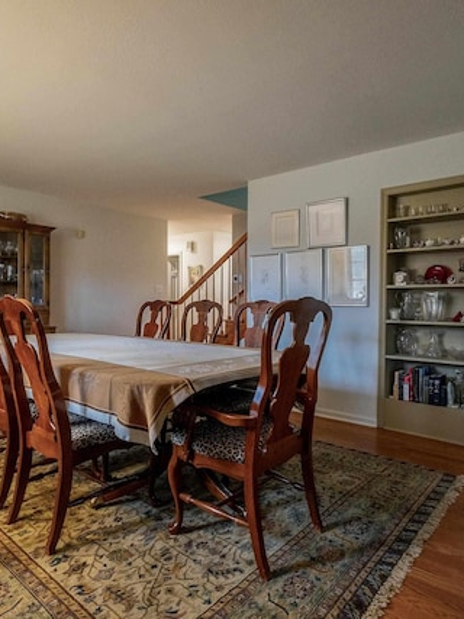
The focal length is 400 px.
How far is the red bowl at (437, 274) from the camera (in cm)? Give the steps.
Edges: (423, 273), (452, 274)
Physical size ≈ 23.0 cm
Size in pixels = √((452 - 423)² + (274 - 273)²) = 29 px
Depth = focal length · physical size / size in pixels = 400 · 23.0 / 29 = 317.2 cm
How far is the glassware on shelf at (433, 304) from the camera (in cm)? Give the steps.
Edges: (433, 291), (433, 321)
Physical size ≈ 24.2 cm
Size in pixels = 321 - 291 = 30 px
Depth = focal length · physical size / size in pixels = 400 · 24.2 / 30 = 322.7 cm
